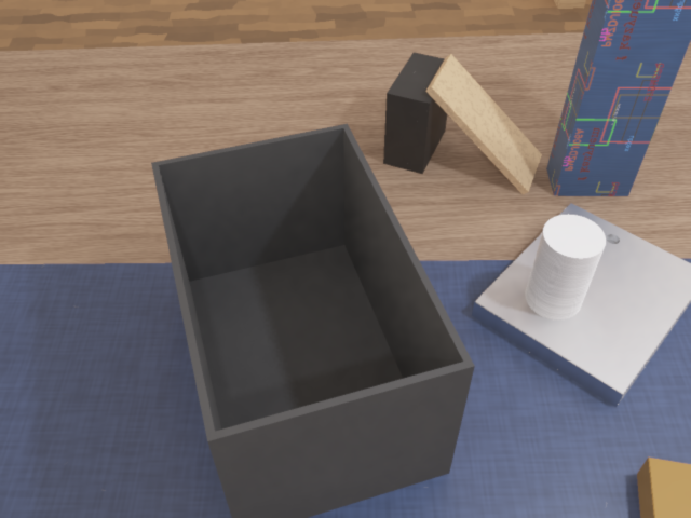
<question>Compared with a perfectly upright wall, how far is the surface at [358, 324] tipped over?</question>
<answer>90 degrees</answer>
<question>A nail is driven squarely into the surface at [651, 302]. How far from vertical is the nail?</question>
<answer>0 degrees</answer>
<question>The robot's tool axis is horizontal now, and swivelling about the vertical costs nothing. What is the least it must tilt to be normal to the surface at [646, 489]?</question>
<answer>1 degree</answer>
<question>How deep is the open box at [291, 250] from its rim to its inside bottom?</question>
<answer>11.7 centimetres</answer>
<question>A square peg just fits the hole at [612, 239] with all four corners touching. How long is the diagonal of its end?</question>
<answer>1.0 centimetres</answer>
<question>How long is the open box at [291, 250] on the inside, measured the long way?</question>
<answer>20.1 centimetres</answer>
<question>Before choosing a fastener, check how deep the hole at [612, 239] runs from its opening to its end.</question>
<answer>0.6 centimetres</answer>
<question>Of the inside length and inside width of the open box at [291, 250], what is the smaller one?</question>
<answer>12.7 centimetres</answer>
